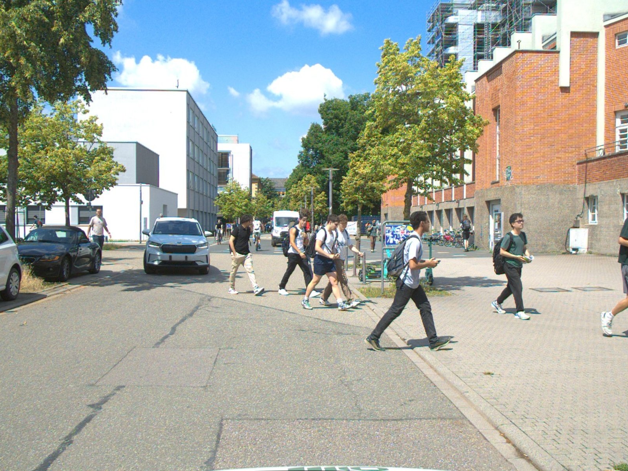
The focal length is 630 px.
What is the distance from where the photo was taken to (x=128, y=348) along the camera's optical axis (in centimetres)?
795

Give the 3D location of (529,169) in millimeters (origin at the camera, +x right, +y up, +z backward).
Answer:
(9986, 2917, -29473)

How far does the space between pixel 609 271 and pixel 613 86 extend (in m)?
12.6

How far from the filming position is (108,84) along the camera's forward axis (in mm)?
15806

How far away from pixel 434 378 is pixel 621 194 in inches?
875

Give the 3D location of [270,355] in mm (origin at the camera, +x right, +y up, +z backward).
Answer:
(-540, -1399, -7779)

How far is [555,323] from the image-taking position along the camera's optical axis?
10256 millimetres

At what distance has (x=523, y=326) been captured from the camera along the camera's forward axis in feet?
33.1

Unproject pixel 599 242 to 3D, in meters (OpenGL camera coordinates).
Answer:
(12.35, -0.30, -27.59)

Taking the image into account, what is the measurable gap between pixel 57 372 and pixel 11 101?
8356mm

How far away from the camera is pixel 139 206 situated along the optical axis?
5252 cm

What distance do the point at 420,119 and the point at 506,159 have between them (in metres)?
17.3

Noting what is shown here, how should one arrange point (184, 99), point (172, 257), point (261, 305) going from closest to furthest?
point (261, 305)
point (172, 257)
point (184, 99)

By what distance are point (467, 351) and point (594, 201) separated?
76.6 feet

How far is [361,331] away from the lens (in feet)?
31.5

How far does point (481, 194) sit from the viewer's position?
34.3 meters

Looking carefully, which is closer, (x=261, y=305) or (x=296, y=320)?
(x=296, y=320)

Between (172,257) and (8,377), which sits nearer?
(8,377)

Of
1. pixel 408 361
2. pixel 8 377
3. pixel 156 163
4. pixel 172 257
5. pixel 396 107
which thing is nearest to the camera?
pixel 8 377

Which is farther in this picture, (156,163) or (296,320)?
(156,163)

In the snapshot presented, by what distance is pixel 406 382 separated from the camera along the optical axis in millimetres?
6521

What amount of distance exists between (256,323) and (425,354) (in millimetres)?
3143

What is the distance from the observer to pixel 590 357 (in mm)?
7697
